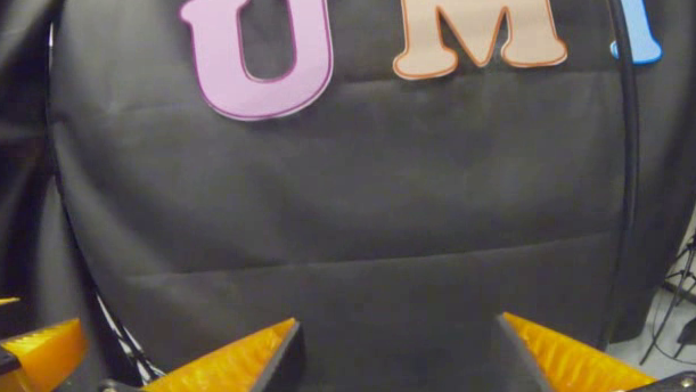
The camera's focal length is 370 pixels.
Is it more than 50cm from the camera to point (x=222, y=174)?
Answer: Yes
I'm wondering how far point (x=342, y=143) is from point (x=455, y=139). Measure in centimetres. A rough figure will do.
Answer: About 20cm
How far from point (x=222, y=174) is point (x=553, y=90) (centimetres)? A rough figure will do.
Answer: About 63cm
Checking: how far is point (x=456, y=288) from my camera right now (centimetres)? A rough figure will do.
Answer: About 66cm
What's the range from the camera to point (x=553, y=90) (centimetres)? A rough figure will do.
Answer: About 57cm
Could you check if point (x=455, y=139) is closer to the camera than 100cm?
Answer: Yes
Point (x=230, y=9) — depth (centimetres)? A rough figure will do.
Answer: About 56cm
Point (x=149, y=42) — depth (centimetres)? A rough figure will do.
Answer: About 56cm
